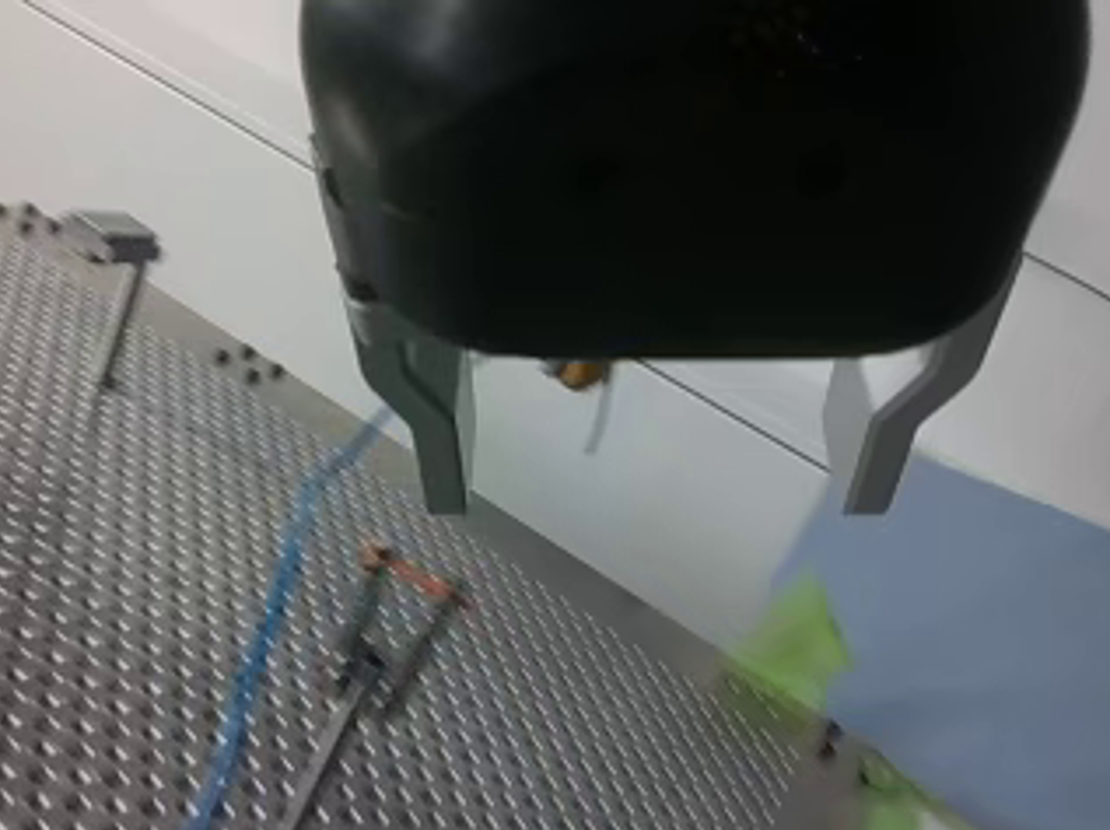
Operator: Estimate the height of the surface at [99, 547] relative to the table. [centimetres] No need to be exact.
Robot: 0cm.
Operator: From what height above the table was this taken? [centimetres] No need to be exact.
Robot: 35cm.
